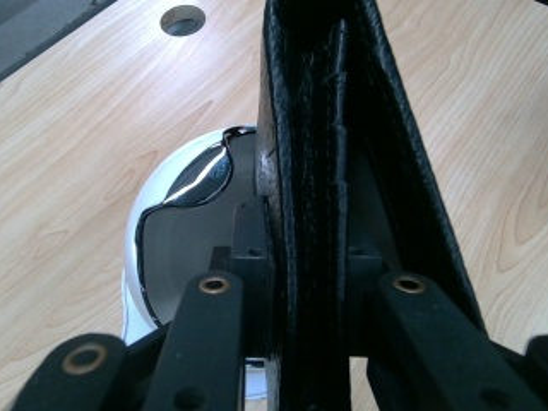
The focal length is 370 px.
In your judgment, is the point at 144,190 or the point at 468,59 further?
the point at 468,59

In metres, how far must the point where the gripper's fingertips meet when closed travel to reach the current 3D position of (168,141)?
0.241

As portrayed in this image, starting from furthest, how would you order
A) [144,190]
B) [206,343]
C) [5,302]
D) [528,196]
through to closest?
1. [528,196]
2. [5,302]
3. [144,190]
4. [206,343]

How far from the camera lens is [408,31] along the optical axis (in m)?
0.383

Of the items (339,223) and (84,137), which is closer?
(339,223)

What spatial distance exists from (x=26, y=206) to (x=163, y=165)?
7.46 inches

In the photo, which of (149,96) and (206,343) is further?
(149,96)

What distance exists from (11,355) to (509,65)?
0.486 m

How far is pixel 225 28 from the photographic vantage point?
384 millimetres

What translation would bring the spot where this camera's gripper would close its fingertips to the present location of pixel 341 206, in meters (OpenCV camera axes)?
(0.012, -0.007, -0.034)

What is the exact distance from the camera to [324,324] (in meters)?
0.079

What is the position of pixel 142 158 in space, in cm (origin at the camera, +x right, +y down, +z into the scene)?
(-11.4, -4.1, 31.7)

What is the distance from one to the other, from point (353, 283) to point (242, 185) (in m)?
0.110

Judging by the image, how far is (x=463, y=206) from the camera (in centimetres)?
30.1

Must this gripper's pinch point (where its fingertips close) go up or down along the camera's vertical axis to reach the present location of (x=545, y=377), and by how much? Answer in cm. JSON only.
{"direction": "down", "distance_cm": 1.8}

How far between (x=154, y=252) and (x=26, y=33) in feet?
4.550

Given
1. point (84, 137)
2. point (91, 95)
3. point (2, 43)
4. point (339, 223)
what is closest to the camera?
point (339, 223)

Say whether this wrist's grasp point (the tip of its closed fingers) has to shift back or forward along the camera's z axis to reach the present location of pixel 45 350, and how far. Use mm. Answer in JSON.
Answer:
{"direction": "forward", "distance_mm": 137}

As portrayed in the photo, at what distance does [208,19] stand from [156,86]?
10.1 centimetres

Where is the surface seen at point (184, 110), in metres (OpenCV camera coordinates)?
(-0.084, -0.088, 0.339)

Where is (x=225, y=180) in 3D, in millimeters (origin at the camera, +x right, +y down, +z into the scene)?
(-24, -12, 178)

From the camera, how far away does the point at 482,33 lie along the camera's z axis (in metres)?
0.382

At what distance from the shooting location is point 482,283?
0.899 ft

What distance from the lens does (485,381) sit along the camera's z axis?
0.051m

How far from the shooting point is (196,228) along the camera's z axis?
173 millimetres

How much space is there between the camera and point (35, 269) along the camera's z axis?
0.904 feet

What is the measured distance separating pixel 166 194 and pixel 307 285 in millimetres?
112
